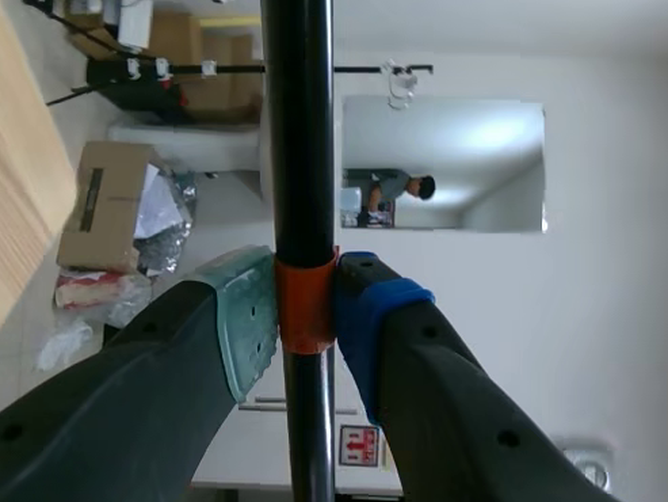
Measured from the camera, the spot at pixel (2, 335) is 1.595 m away.
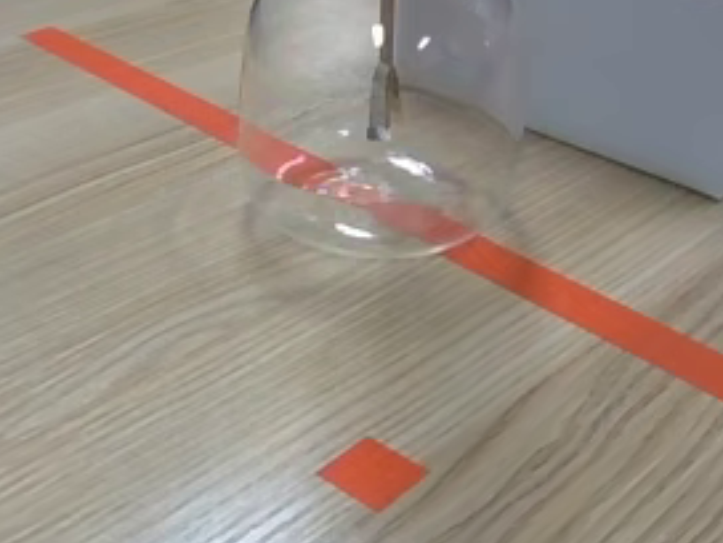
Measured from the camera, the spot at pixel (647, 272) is 0.349 m away.
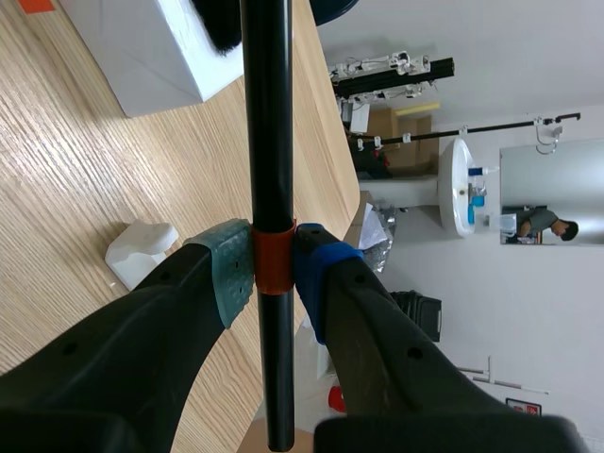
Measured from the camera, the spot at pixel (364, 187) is 2.468 m away.
